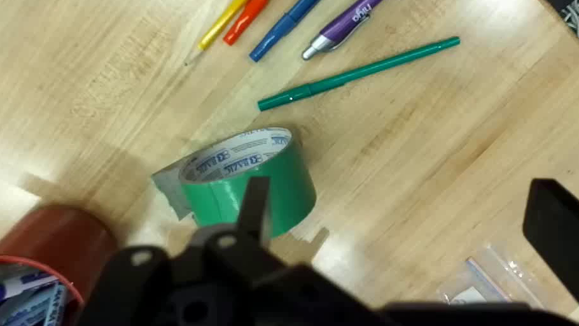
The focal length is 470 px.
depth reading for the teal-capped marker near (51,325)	11.7 inches
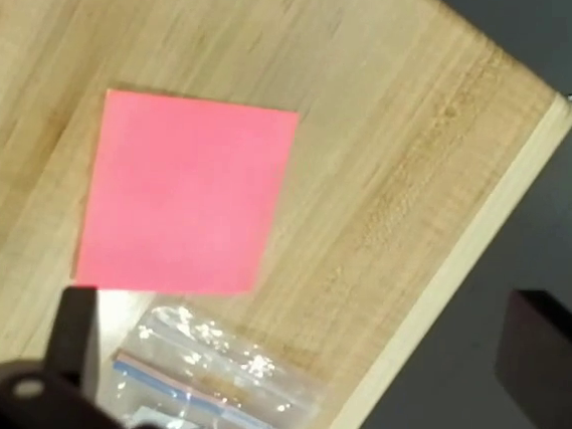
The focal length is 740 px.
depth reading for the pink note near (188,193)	11.1 inches
